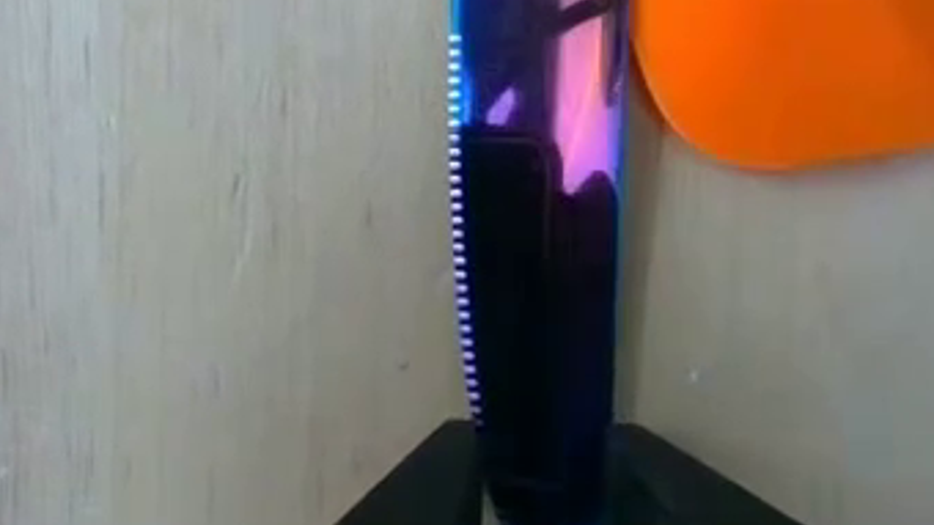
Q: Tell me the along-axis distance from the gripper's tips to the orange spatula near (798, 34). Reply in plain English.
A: The fingertips would draw even with the orange spatula near (798, 34) after a forward move of 0.4 in.
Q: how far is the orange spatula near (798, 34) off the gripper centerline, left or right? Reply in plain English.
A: The lateral move that lines the hand up with the orange spatula near (798, 34) is 1.1 in to the right.
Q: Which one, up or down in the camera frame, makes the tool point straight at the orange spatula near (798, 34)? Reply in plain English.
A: To line up on the orange spatula near (798, 34), the camera view shows the gripper should go up.
